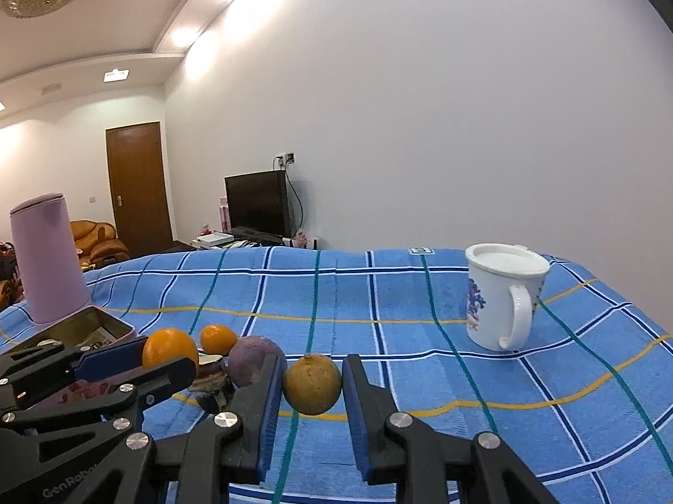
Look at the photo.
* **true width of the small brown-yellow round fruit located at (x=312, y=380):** 2.5 centimeters
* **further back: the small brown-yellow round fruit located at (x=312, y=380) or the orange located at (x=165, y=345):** the orange
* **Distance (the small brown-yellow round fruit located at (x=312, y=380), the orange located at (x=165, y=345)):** 9.6 centimeters
